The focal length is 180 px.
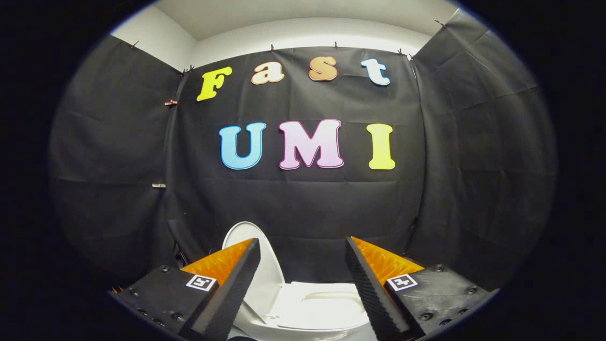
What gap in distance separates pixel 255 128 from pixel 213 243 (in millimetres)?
929

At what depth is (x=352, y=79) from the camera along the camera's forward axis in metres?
1.00

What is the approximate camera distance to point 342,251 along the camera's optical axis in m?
0.92

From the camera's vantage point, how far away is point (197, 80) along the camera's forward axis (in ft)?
3.73

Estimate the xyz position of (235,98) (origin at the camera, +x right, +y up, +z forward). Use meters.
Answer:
(-0.475, 0.579, 1.065)

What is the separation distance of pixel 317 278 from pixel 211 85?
1.80m

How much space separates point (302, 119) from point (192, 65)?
147.6 cm

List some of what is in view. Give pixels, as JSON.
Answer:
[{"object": "white toilet", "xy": [323, 322]}]

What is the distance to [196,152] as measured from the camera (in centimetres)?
104.5

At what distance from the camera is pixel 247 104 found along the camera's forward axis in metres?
1.05

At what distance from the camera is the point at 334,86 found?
100.8 cm

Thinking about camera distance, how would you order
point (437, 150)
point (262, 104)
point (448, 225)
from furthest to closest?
point (262, 104), point (437, 150), point (448, 225)

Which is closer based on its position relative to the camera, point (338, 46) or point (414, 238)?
point (414, 238)

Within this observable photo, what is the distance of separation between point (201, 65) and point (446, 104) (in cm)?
205.5

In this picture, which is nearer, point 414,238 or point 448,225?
point 448,225

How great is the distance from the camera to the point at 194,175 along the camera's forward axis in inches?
40.59

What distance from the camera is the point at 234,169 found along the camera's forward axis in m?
1.01

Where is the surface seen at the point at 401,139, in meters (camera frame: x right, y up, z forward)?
(0.588, 0.215, 0.921)
